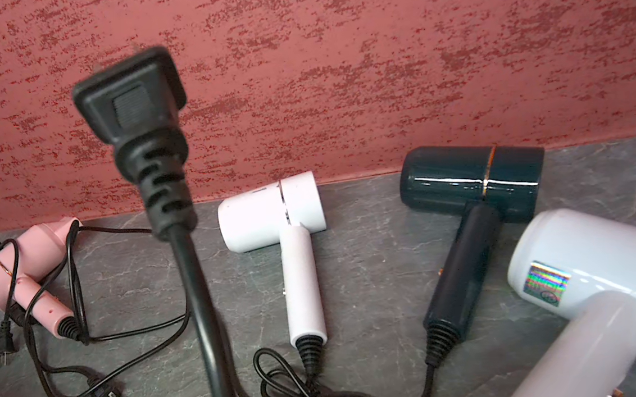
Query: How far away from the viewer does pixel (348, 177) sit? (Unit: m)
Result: Close to 0.559 metres.
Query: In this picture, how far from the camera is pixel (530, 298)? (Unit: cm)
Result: Pixel (530, 298) sits about 32.2 centimetres away.
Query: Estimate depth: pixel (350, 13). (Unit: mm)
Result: It's 443 millimetres away.
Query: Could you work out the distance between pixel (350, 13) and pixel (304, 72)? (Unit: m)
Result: About 0.074 metres, straight-line.
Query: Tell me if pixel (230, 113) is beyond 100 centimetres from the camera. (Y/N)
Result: N.
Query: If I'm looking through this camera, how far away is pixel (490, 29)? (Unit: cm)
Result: Around 45.5 centimetres.
